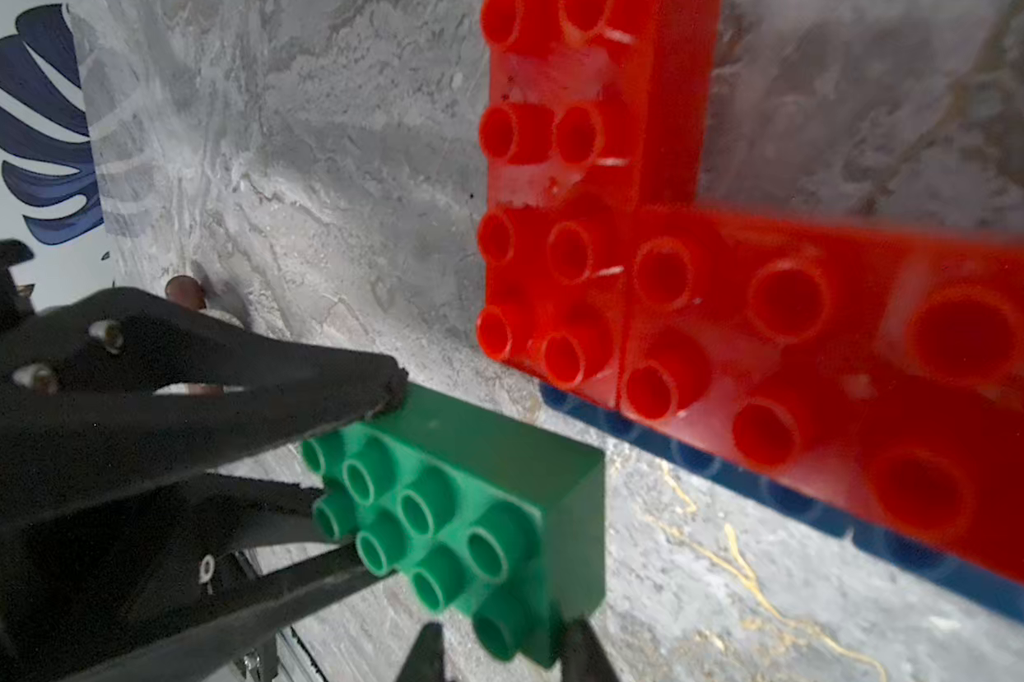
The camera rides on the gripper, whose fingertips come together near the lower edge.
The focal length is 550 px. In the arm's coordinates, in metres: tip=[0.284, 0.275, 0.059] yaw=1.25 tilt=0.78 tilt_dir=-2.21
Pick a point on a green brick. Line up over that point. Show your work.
Green brick: pixel (470, 499)
Going straight down, the gripper lands at: (524, 645)
Error right in the image ≈ -0.013 m
Error up in the image ≈ 0.022 m
Image right, in the arm's axes = (cos(yaw), sin(yaw)) = (cos(1.25), sin(1.25)) = (0.315, 0.949)
Image up, in the arm's axes = (-sin(yaw), cos(yaw)) = (-0.949, 0.315)
Move = error right × image right + error up × image up = -0.013 × (0.315, 0.949) + 0.022 × (-0.949, 0.315) = (-0.025, -0.005) m
Goal = tip + move = (0.284, 0.275) + (-0.025, -0.005) = (0.259, 0.270) m
Distance to move = √((-0.025)² + (-0.005)²) = 0.025 m
Lined up before moving (within 0.02 m)? 0.025 ≥ 0.02, so no
